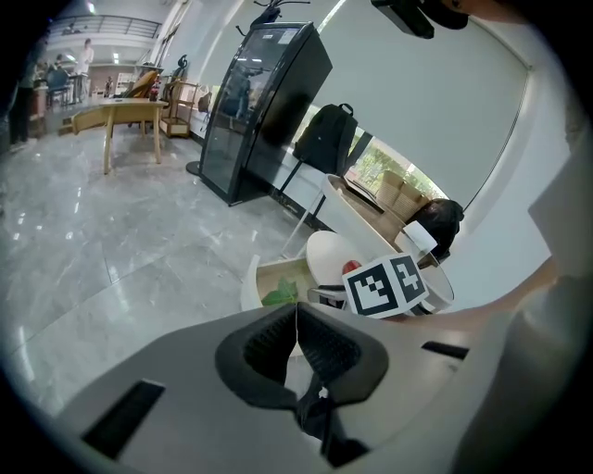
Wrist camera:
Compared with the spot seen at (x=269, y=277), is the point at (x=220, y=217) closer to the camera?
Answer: no
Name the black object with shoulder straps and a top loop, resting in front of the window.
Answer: It is a backpack.
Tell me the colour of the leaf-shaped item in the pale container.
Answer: The leaf-shaped item is green.
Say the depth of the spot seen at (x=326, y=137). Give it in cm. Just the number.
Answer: 79.1
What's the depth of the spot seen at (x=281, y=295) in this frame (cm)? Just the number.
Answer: 43.4
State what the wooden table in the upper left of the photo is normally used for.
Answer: It is normally used for putting things on, or for sitting at to work or eat.
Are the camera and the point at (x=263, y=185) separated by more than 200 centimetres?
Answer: no
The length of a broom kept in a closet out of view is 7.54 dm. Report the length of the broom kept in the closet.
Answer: The broom is 7.54 dm long.
